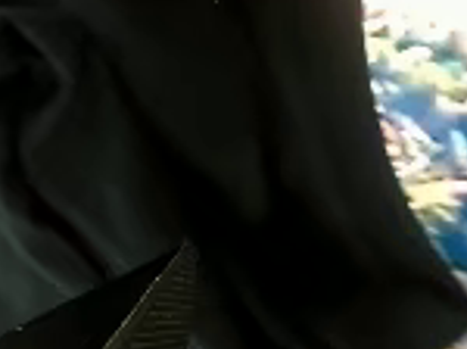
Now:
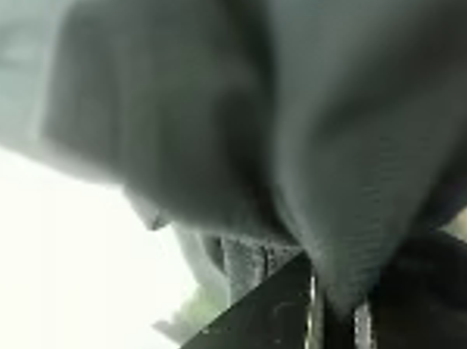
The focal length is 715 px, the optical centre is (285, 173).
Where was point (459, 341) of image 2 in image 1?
on the gripper
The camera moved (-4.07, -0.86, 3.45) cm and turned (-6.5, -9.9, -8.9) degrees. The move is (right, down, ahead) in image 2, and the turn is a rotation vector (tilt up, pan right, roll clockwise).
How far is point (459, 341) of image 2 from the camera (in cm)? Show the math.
Match in image 1: it moves with the camera, so can't triangulate
Estimated depth ≈ 11.2 cm
